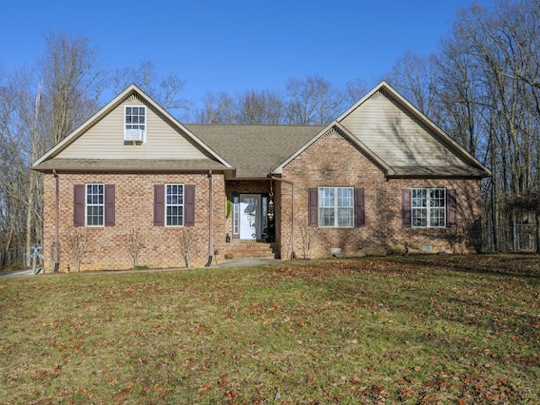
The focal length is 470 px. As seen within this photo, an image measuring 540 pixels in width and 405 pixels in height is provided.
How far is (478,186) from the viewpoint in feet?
63.2

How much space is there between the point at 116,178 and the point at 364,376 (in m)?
12.9

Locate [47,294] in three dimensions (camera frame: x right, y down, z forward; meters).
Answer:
(-5.32, 2.19, 10.96)

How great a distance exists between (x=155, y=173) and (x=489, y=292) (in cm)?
1127

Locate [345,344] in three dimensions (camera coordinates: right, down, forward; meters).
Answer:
(1.10, 2.08, 6.84)

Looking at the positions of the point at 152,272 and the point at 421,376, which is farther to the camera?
the point at 152,272

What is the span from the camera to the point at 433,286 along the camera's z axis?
1064 cm

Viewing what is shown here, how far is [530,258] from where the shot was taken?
1576 centimetres

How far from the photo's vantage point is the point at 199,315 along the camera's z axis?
28.2 feet

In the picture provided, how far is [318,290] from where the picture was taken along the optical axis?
1037 cm

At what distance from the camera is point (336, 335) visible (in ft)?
23.9

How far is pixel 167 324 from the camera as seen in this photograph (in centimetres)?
806

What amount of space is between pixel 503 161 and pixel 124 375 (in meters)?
32.1

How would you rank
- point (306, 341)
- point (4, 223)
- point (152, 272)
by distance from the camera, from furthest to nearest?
1. point (4, 223)
2. point (152, 272)
3. point (306, 341)

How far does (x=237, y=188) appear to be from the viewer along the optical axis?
1980cm

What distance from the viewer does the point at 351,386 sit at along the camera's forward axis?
17.9 feet

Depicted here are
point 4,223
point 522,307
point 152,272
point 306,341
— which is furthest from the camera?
point 4,223

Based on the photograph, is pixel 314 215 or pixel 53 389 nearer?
pixel 53 389

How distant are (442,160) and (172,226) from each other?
11456mm

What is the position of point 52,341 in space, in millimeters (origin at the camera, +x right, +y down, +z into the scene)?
(-3478, 2230, 7356)

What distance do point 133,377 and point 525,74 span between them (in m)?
29.2

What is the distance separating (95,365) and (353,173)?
1312cm

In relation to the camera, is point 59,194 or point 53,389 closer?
point 53,389
